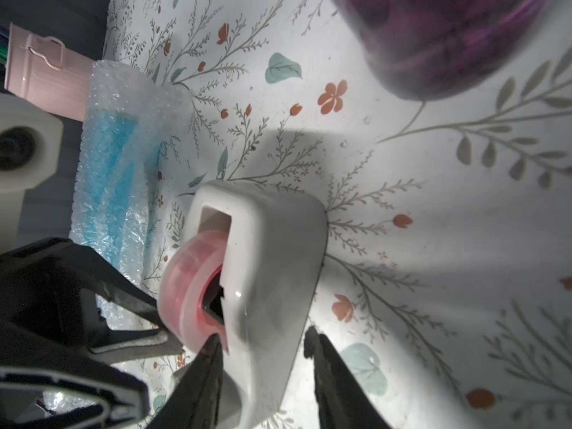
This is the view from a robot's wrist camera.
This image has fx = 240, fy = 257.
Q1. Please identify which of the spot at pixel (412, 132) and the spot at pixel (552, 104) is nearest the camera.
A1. the spot at pixel (552, 104)

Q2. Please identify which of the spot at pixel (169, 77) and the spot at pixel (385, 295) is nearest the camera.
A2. the spot at pixel (385, 295)

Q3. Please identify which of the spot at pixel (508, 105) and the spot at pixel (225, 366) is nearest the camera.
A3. the spot at pixel (508, 105)

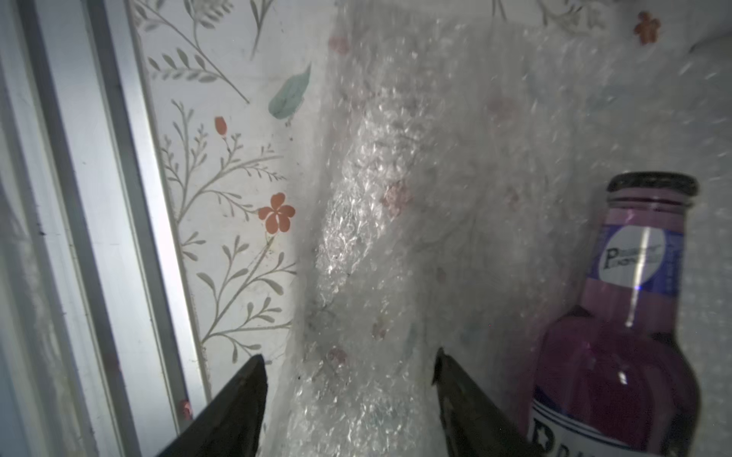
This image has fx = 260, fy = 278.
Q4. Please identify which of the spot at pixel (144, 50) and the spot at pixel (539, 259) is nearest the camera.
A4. the spot at pixel (144, 50)

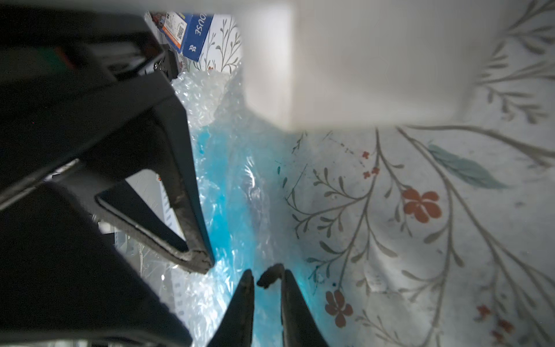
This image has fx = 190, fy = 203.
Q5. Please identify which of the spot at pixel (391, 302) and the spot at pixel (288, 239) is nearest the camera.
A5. the spot at pixel (391, 302)

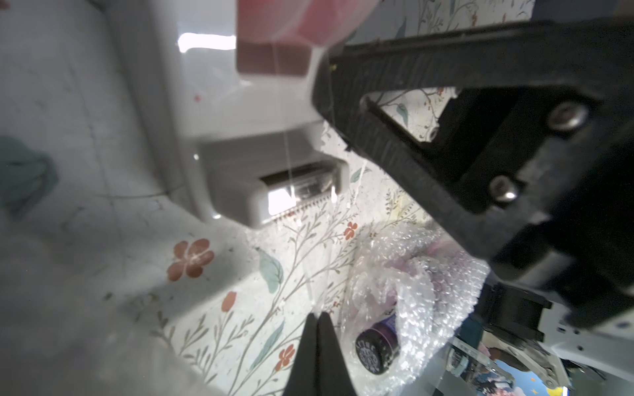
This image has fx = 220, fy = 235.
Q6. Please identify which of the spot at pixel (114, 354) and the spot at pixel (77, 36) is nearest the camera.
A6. the spot at pixel (77, 36)

